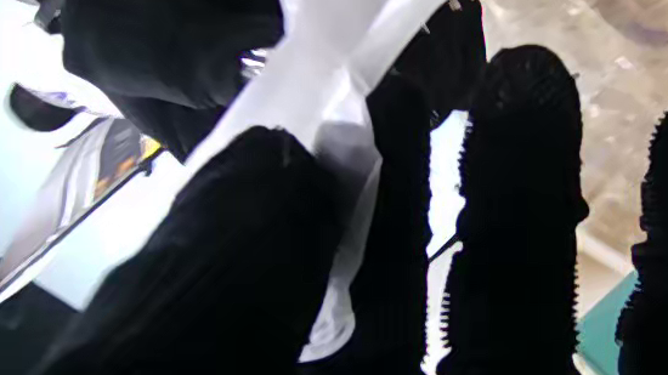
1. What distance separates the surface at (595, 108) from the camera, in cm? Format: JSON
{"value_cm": 46.6}
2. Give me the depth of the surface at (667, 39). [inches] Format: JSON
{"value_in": 12.4}
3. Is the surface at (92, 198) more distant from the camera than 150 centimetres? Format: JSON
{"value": true}
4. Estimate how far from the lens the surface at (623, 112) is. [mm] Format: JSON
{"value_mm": 429}
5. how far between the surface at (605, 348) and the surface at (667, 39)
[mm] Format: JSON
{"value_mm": 183}
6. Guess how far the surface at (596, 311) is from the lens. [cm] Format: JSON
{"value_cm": 40.4}
